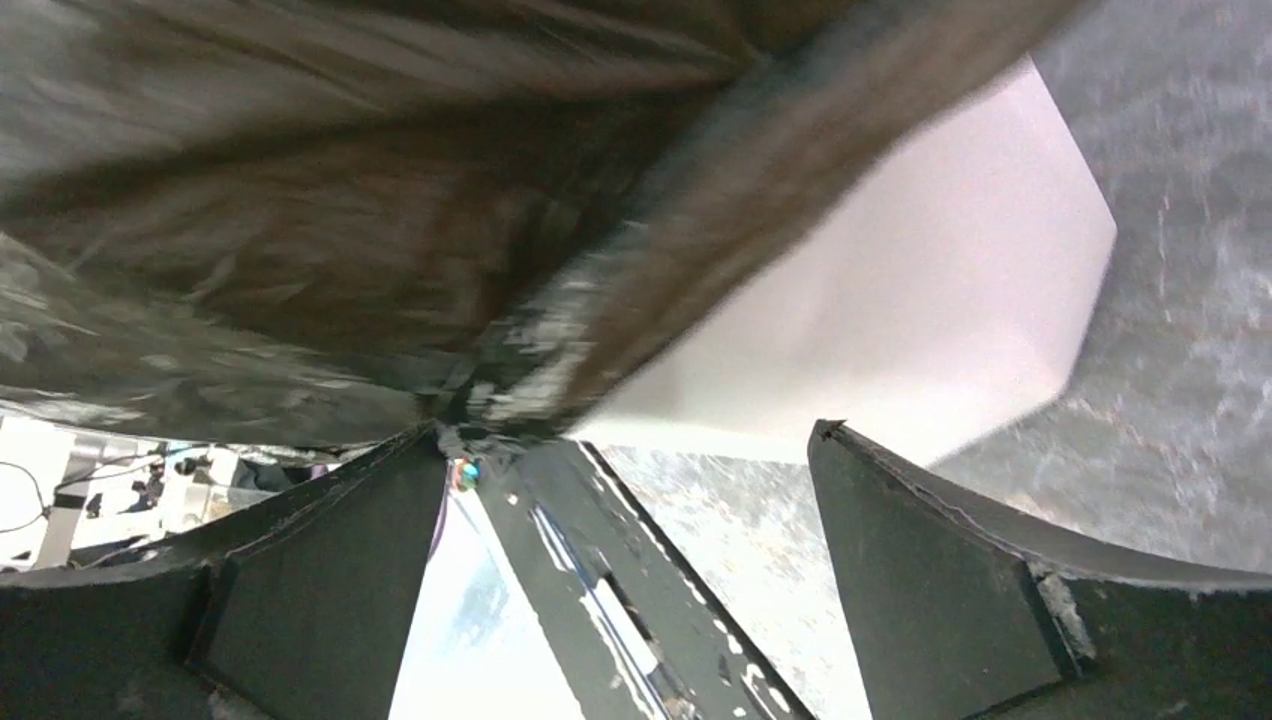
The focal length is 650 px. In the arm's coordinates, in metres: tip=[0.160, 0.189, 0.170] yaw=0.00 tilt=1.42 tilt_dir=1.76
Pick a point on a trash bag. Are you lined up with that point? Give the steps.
Trash bag: at (377, 213)
Going straight down, the gripper lands at: (965, 524)
Error right in the picture ≈ 0.031 m, after correcting for the viewing angle (in raw pixels, the point is left of the landing spot)
Error up in the picture ≈ 0.010 m
Picture right, in the arm's axes = (cos(yaw), sin(yaw)) = (cos(0.00), sin(0.00)) = (1.000, 0.000)
Picture up, in the arm's axes = (-sin(yaw), cos(yaw)) = (0.000, 1.000)
Move = error right × picture right + error up × picture up = 0.031 × (1.000, 0.000) + 0.010 × (0.000, 1.000) = (0.031, 0.010) m
New position = tip + move = (0.160, 0.189) + (0.031, 0.010) = (0.191, 0.199) m
Length of the move = √(0.031² + 0.010²) = 0.033 m
Lined up (within 0.02 m)? 0.033 ≥ 0.02, so no
